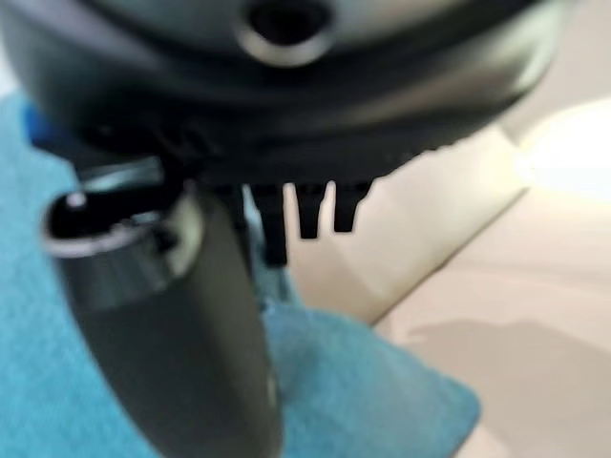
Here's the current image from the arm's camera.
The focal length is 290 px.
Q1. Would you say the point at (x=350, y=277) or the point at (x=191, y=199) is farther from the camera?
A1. the point at (x=350, y=277)

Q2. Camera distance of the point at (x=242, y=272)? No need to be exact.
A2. 8 cm

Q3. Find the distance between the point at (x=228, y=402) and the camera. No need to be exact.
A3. 8 cm

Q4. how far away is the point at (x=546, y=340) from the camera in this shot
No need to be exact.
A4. 20 cm

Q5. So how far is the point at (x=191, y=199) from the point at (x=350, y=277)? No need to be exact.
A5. 27 cm

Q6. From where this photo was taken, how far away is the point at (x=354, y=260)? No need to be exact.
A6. 32 cm

